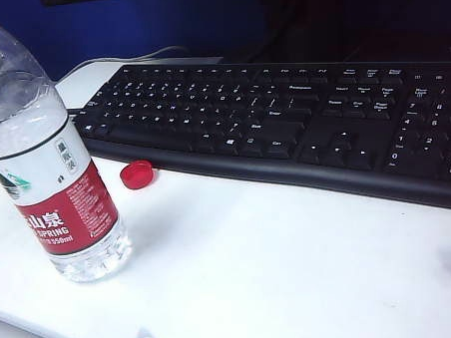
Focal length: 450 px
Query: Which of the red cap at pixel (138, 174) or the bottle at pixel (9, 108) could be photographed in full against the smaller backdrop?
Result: the red cap
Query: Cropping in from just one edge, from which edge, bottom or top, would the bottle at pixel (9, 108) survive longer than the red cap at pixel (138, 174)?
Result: bottom
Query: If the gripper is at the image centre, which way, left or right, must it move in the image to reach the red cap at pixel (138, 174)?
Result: left
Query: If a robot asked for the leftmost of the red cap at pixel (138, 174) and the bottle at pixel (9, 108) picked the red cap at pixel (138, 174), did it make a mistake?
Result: yes
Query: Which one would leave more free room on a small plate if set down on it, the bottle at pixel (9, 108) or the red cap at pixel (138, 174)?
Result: the red cap
